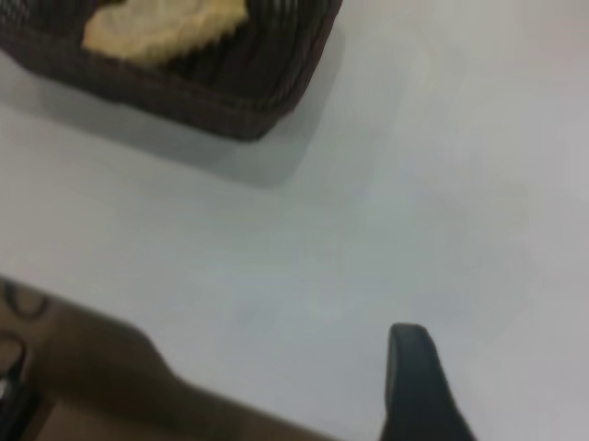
### What's the depth to the spot at x=436, y=151 in meters?
around 0.501 m

### If you measured from the camera, would the spot at x=362, y=33 or the spot at x=322, y=337 be closer?
the spot at x=322, y=337

### How far is the spot at x=110, y=268 from where the picture was taken in meters?
around 0.445 m

### Distance of the spot at x=214, y=243 relative to the spot at x=322, y=337 in meters?
around 0.115 m

### need distance the spot at x=362, y=33 to the spot at x=69, y=50
(in meters)
around 0.279 m

### How far does the camera sit from the spot at x=69, y=50 in meters?
around 0.408 m

### What's the as-the-crow-flies distance from the spot at x=436, y=151 to the spot at x=110, y=268 in meters?
around 0.296 m

### Distance from camera to the spot at x=499, y=258: does it exceed 0.2 m?
yes

